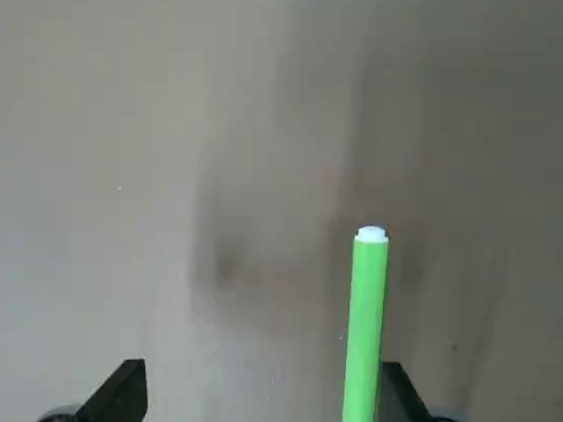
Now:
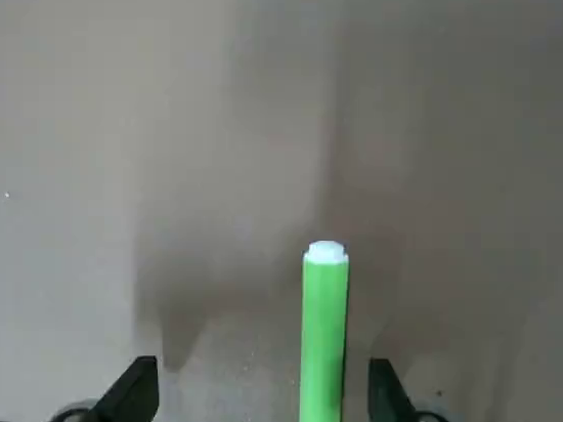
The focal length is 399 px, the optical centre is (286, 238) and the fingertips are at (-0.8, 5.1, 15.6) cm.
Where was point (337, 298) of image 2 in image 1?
[379, 273]
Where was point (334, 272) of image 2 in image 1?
[377, 250]
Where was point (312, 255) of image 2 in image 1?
[362, 236]
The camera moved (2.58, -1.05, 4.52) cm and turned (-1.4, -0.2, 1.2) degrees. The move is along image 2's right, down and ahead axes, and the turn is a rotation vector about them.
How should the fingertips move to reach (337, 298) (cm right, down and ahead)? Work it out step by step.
In image 1: (379, 273)
Lens distortion: small
Corrected for the turn = (379, 273) rotated by (1.4, 0.2, -1.2) degrees = (381, 261)
Disparity in x = 381 − 337 = 44 px
Pixels from centre = 381 − 286 = 95 px
Depth = (focal length × move right − pixels from centre × move ahead) ÷ disparity = (399 × 2.58 − 95 × 4.52) ÷ 44 = (1029.42 − 429.4) ÷ 44 = 600.02 ÷ 44 = 13.6 cm
Right of the camera = (x − centre x) × depth ÷ focal length = (337 − 286) × 13.6 ÷ 399 = 1.7 cm
Down from the camera = (y − centre y) × depth ÷ focal length = (298 − 238) × 13.6 ÷ 399 = 2.0 cm
Offset = (right, down, depth) − fingertips = (1.7, 2.0, 13.6) − (-0.8, 5.1, 15.6) = (2.5, -3.1, -2.0) cm
Would closing now pinch that exact spot? no
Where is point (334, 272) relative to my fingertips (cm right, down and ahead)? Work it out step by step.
In image 1: (377, 250)
Lens distortion: small
Corrected for the turn = (377, 250) rotated by (1.4, 0.2, -1.2) degrees = (379, 238)
Disparity in x = 379 − 334 = 45 px
Pixels from centre = 379 − 286 = 93 px
Depth = (focal length × move right − pixels from centre × move ahead) ÷ disparity = (399 × 2.58 − 93 × 4.52) ÷ 45 = (1029.42 − 420.36) ÷ 45 = 609.06 ÷ 45 = 13.5 cm
Right of the camera = (x − centre x) × depth ÷ focal length = (334 − 286) × 13.5 ÷ 399 = 1.6 cm
Down from the camera = (y − centre y) × depth ÷ focal length = (272 − 238) × 13.5 ÷ 399 = 1.2 cm
Offset = (right, down, depth) − fingertips = (1.6, 1.2, 13.5) − (-0.8, 5.1, 15.6) = (2.4, -3.9, -2.1) cm
Would closing now pinch that exact spot? no
